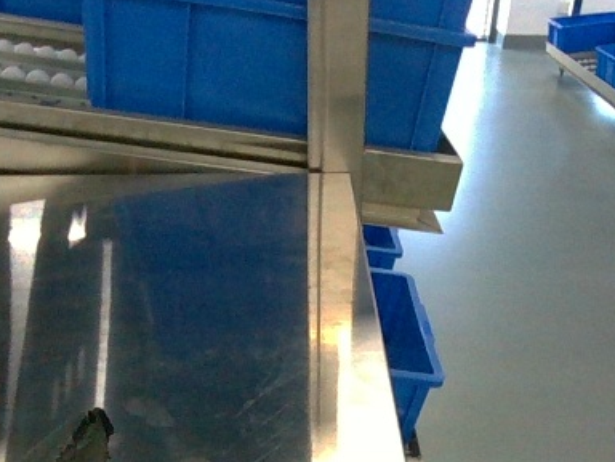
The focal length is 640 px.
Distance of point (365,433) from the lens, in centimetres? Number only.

38.4

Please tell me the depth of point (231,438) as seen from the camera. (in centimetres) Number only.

37.9

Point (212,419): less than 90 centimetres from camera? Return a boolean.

true

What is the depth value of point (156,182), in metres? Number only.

0.756

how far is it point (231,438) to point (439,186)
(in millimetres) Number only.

541

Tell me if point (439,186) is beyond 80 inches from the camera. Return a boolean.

false

